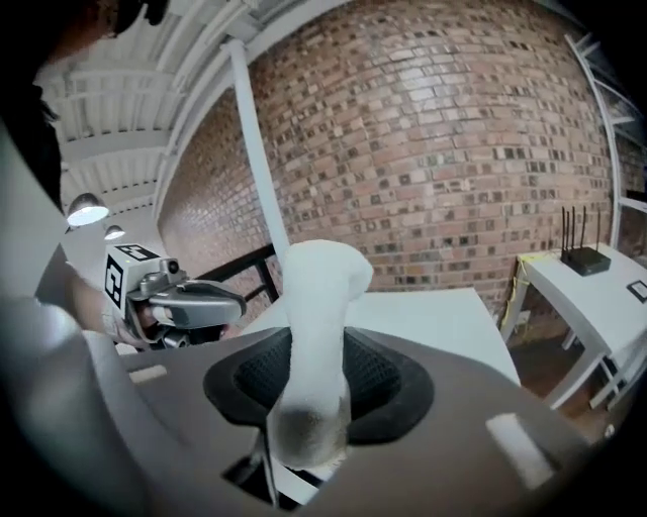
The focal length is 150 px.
depth difference (the spot at <361, 241> farther than the cloth at <314, 334>): 69 cm
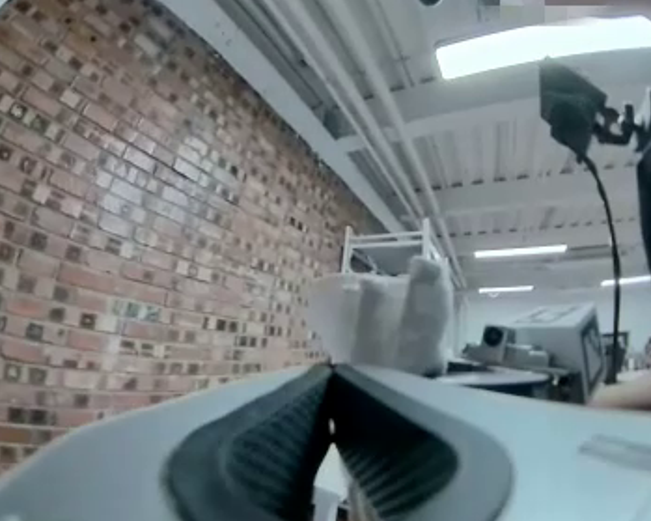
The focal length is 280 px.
depth difference (the spot at <431, 77> farther than the cloth at <387, 316>): 158 cm
